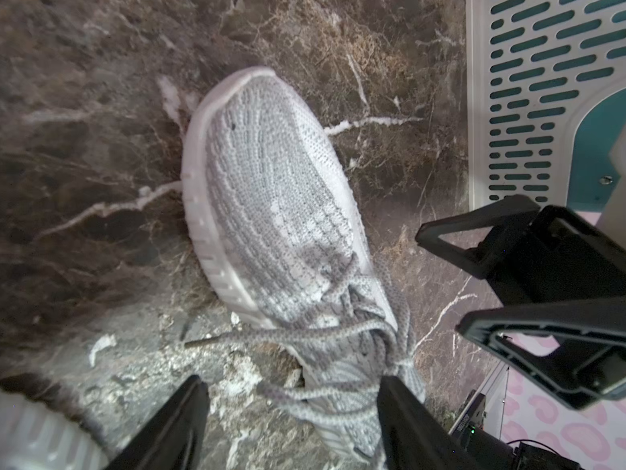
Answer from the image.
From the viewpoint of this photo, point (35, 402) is 9.0 cm away.
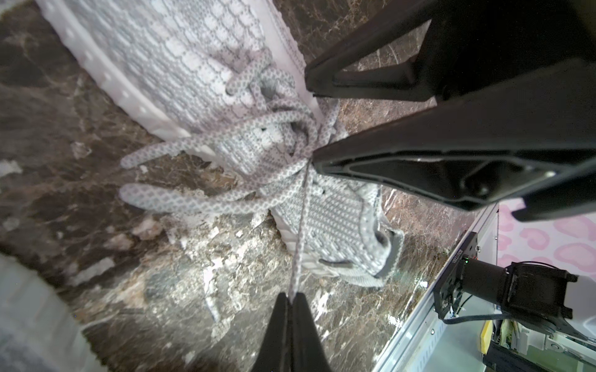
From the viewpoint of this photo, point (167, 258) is 11.9 cm away.
